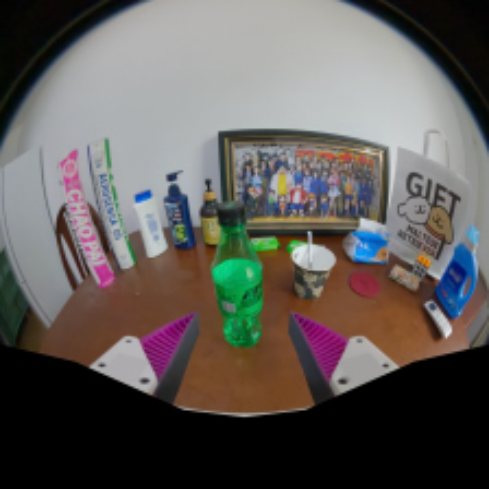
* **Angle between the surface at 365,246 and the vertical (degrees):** 20
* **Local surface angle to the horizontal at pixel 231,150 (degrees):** 86
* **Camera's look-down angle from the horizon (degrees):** 31
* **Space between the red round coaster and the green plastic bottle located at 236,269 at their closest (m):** 0.258
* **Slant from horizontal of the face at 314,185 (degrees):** 78
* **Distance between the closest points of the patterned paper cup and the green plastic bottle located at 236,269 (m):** 0.125
